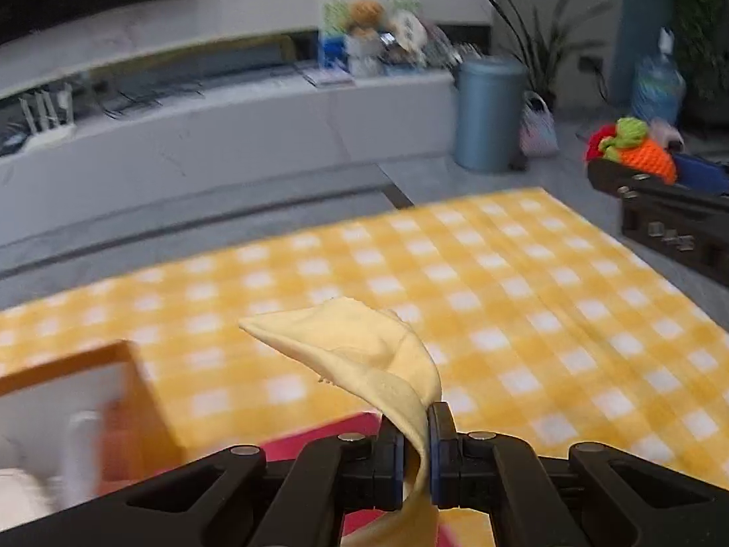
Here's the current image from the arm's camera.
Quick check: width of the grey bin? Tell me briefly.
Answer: Probably around 22.5 centimetres.
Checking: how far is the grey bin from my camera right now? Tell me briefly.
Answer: Estimated at 156.3 centimetres.
